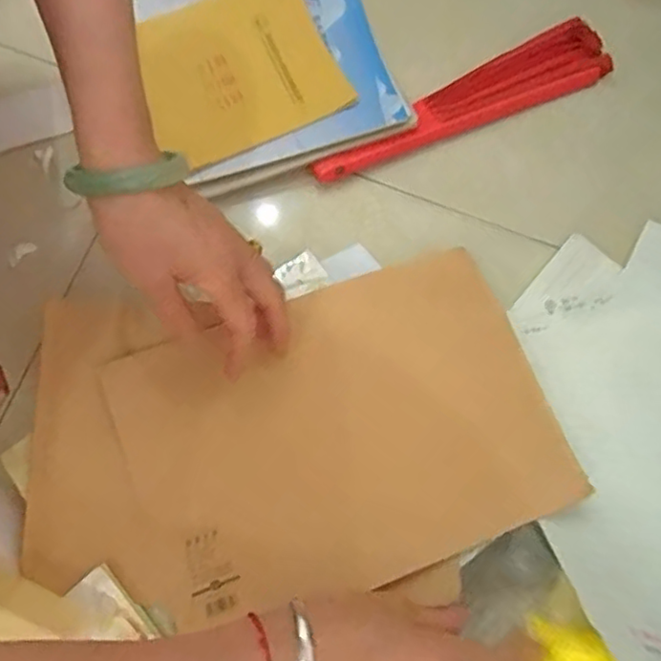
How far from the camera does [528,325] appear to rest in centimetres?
51.2

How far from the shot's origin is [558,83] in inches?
21.72

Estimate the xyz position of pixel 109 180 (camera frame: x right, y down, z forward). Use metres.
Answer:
(-0.115, -0.078, 0.325)

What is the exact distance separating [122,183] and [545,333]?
0.34 metres

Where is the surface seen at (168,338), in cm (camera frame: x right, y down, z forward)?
(-11.4, 0.6, 43.9)

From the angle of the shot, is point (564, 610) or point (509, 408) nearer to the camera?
point (564, 610)

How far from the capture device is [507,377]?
44.5cm

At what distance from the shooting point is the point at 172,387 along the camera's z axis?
43.1 centimetres

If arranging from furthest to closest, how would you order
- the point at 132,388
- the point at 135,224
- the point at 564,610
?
the point at 132,388 > the point at 564,610 > the point at 135,224

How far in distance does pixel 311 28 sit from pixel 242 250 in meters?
0.27

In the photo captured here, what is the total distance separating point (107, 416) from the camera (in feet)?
1.39

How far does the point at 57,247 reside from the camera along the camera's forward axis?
506mm

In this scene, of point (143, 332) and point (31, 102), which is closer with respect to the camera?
point (143, 332)

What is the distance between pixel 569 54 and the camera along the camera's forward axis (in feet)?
1.82

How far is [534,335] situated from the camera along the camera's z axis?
510 millimetres

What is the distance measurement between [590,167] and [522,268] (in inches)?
4.93

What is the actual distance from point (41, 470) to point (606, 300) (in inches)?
17.50

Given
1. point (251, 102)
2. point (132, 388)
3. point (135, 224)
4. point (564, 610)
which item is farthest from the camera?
point (251, 102)

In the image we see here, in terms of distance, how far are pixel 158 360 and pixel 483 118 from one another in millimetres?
340

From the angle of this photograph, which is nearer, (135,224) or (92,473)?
(135,224)

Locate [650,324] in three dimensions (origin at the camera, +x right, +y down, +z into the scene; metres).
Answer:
(0.255, -0.005, 0.513)

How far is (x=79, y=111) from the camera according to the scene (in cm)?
31.8

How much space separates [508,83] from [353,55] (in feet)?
0.45
